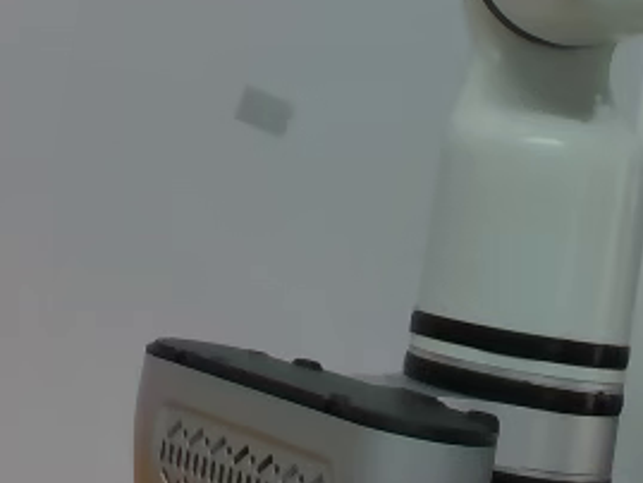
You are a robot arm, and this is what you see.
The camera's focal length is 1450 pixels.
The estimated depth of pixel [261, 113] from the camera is 32.1 inches.
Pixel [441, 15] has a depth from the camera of 31.3 inches.
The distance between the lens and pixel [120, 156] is 32.7 inches.
